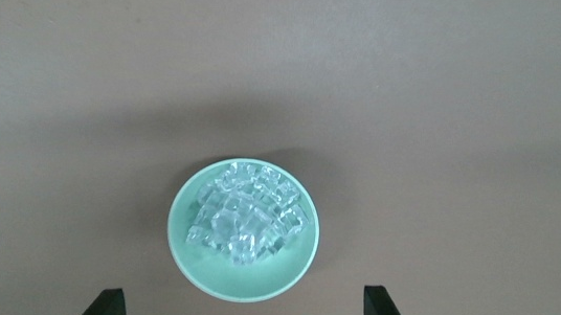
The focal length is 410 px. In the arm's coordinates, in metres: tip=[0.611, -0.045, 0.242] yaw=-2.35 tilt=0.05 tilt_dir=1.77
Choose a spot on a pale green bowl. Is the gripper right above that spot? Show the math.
Pale green bowl: pixel (261, 280)
Spot straight below the gripper: (263, 176)
Gap right in the image ≈ -0.004 m
Gap up in the image ≈ -0.098 m
Image right, in the arm's axes = (cos(yaw), sin(yaw)) = (cos(-2.35), sin(-2.35)) = (-0.703, -0.711)
Image up, in the arm's axes = (-sin(yaw), cos(yaw)) = (0.711, -0.703)
Move = gap right × image right + gap up × image up = -0.004 × (-0.703, -0.711) + (-0.098) × (0.711, -0.703) = (-0.067, 0.072) m
New position = tip + move = (0.611, -0.045) + (-0.067, 0.072) = (0.544, 0.027) m
Length of the move = √((-0.067)² + 0.072²) = 0.098 m
Lined up (within 0.02 m)? 0.098 ≥ 0.02, so no
